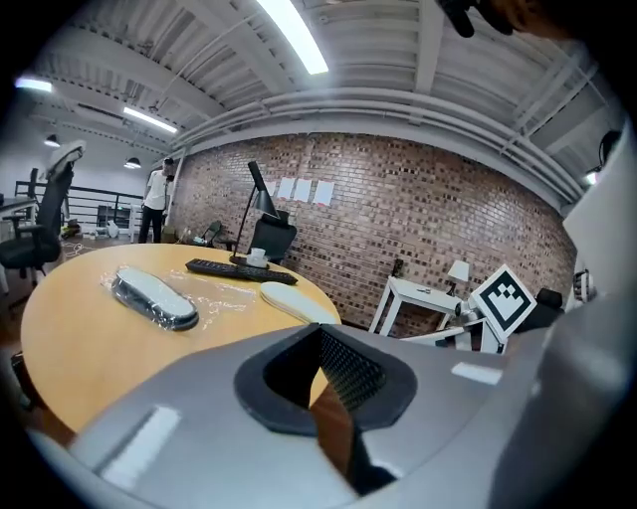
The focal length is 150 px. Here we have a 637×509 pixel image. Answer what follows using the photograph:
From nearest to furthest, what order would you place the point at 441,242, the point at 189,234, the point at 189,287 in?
1. the point at 189,287
2. the point at 441,242
3. the point at 189,234

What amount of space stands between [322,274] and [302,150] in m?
1.755

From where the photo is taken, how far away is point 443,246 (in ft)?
4.459

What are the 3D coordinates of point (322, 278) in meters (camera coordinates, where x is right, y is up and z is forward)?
(0.073, -0.332, 1.823)

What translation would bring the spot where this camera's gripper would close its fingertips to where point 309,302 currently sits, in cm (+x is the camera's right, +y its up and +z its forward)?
(-3.3, -10.6, 34.4)

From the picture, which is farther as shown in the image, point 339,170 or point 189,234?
point 189,234

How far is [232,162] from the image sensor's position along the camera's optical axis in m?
2.394

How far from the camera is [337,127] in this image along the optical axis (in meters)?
1.713

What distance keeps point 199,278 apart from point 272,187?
195.1 centimetres

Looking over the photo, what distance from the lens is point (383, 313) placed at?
5.178 ft

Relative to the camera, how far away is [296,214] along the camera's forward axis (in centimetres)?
193.1

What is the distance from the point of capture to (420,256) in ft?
4.754

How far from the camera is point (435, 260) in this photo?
4.573 feet

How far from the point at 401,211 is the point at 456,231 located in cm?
67.7

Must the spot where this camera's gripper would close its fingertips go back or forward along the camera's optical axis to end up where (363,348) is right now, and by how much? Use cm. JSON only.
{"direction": "back", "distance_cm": 3.9}

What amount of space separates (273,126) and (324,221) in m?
1.986

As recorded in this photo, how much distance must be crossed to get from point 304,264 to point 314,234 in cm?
41.4

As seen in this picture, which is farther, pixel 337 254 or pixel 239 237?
pixel 337 254

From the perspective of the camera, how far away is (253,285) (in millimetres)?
531

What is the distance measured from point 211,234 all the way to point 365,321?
294.2 centimetres

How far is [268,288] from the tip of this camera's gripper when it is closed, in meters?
0.403

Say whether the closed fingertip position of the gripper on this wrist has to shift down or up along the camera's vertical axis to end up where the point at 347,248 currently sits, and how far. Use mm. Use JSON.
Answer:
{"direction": "up", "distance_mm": 100}

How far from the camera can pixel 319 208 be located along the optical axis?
181.9 centimetres

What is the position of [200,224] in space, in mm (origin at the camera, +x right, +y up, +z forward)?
(-2507, 601, 2732)

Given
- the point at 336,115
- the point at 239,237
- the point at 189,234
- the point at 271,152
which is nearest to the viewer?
the point at 239,237

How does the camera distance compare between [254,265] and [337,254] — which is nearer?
[254,265]

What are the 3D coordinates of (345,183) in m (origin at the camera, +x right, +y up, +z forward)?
(0.348, 0.831, 1.702)
